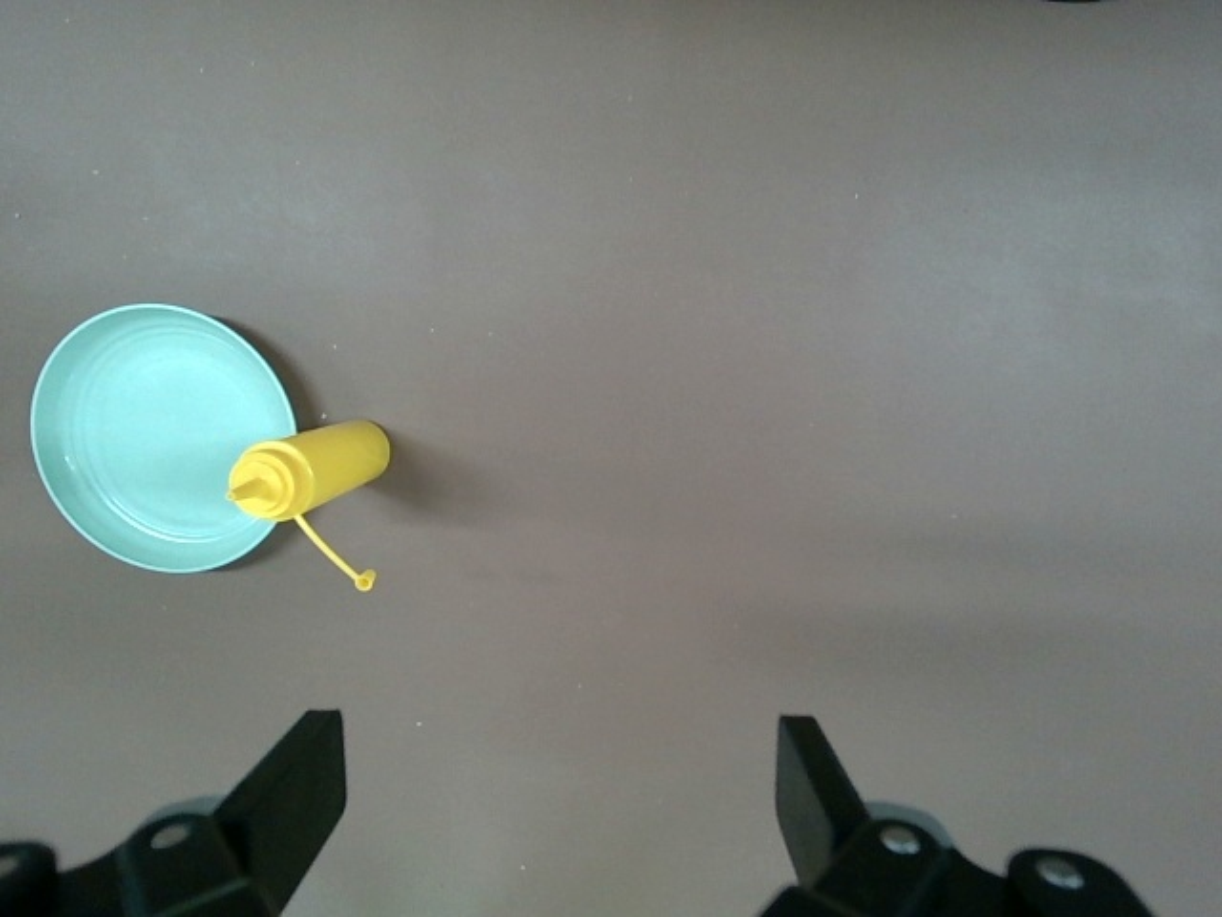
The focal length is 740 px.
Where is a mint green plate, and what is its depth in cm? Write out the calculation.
Location: (155, 396)
Edge pixels: (130, 563), (187, 309)
Size in pixels = sqrt((187 - 130)^2 + (563 - 309)^2) = 260 px
Physical size ≈ 19.7 cm
Distance = focal length * physical size / size in pixels = 740 * 19.7 / 260 = 56.1 cm
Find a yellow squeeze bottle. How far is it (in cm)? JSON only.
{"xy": [291, 476], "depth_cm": 40.0}
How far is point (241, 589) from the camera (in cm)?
57.8
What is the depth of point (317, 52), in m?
0.51
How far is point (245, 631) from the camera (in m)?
0.58
